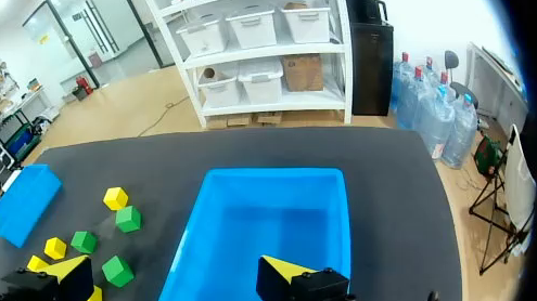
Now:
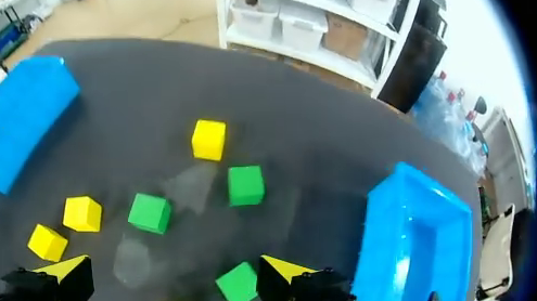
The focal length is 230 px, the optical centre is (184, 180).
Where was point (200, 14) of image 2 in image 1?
[182, 96]
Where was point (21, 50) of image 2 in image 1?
[34, 151]
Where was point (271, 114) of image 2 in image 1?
[160, 174]
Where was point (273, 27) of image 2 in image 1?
[238, 90]
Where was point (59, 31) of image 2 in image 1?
[65, 132]
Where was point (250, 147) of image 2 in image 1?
[142, 199]
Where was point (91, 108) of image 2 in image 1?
[71, 195]
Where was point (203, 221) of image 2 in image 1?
[112, 244]
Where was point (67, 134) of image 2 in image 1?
[56, 211]
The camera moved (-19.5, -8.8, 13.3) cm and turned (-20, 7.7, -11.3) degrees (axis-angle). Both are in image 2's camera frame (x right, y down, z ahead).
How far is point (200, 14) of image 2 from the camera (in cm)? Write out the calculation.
In image 1: (182, 96)
Lens distortion: too large to triangulate
Depth ≈ 169.7 cm
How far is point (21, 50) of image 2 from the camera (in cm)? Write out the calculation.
In image 1: (34, 151)
Lens distortion: too large to triangulate
Depth ≈ 231.1 cm
